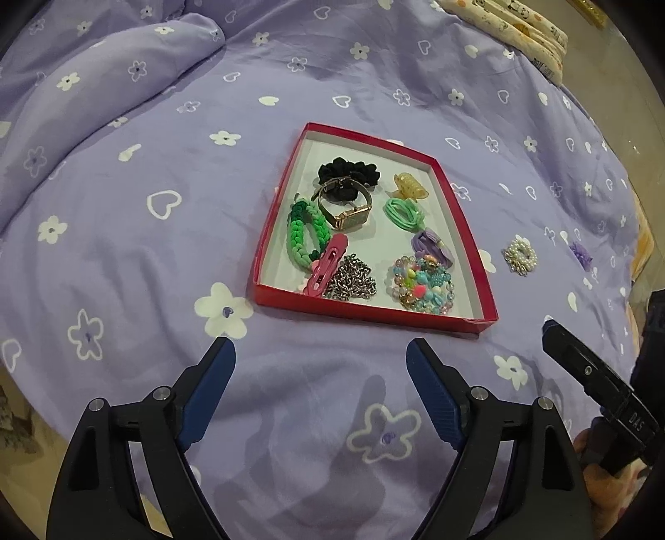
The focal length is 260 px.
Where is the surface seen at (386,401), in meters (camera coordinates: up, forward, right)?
(-0.072, 0.128, 0.037)

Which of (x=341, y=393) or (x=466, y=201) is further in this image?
(x=466, y=201)

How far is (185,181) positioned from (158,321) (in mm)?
164

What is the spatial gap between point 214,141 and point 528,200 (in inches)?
24.38

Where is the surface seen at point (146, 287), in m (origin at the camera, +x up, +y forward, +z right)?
(-0.011, 0.162, -0.132)

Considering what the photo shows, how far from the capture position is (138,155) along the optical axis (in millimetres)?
247

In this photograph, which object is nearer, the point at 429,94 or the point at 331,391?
the point at 331,391

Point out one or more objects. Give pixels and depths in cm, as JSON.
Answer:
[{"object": "shallow red cardboard tray", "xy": [376, 310], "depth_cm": 17.7}, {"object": "lilac flowered bed", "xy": [125, 258], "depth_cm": 17.0}]

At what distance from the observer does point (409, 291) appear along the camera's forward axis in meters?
0.218

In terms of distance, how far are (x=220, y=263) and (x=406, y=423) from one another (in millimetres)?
174

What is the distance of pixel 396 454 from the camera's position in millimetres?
118

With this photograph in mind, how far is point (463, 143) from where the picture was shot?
43.6 centimetres

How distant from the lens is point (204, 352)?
145 mm

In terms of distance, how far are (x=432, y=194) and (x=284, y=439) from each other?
349 mm

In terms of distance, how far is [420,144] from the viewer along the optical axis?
414 millimetres

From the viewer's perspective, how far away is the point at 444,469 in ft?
0.378

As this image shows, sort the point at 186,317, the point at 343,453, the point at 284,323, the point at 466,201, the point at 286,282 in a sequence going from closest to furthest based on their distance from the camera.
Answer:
1. the point at 343,453
2. the point at 186,317
3. the point at 284,323
4. the point at 286,282
5. the point at 466,201

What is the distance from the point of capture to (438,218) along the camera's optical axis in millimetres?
302
